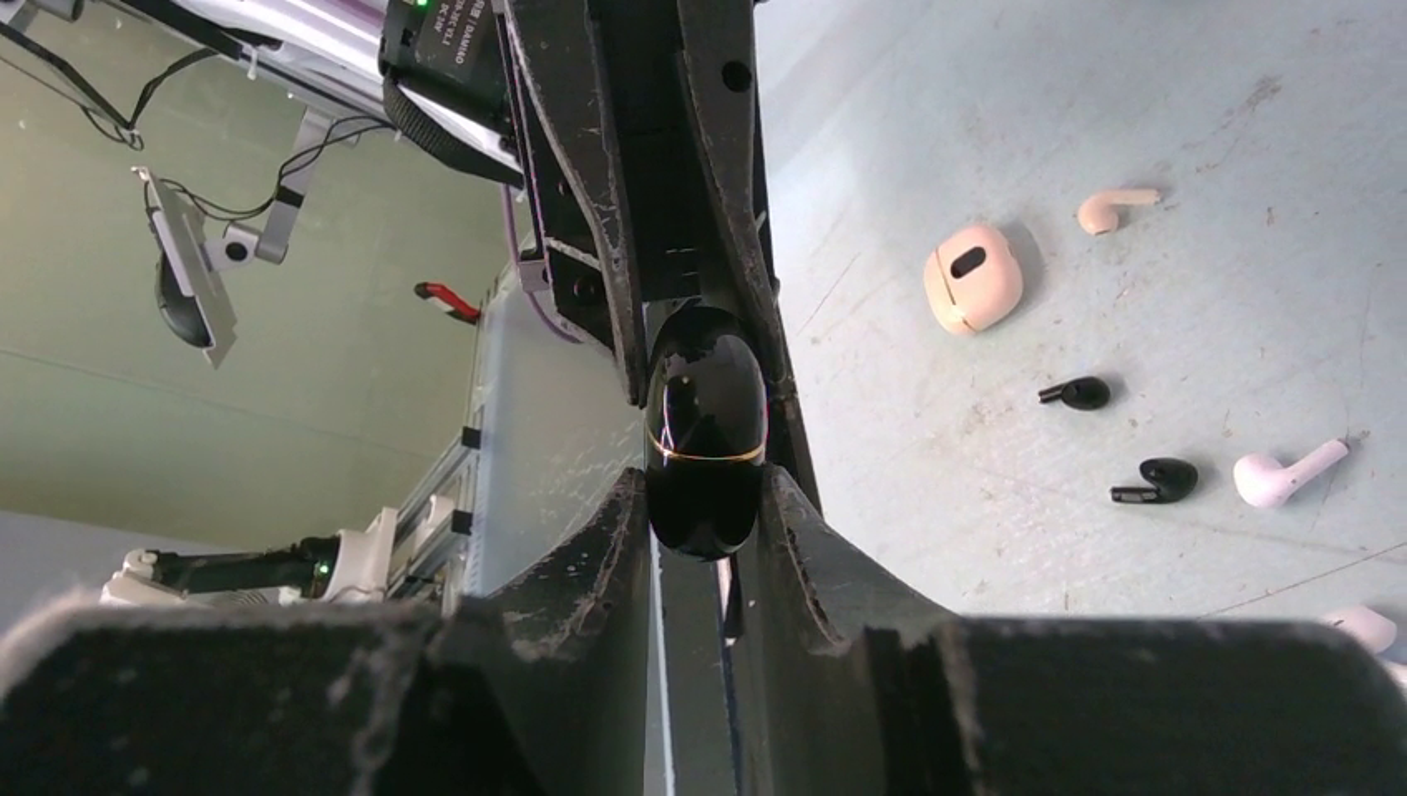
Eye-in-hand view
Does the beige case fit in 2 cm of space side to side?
No.

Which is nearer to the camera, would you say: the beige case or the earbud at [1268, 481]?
The earbud.

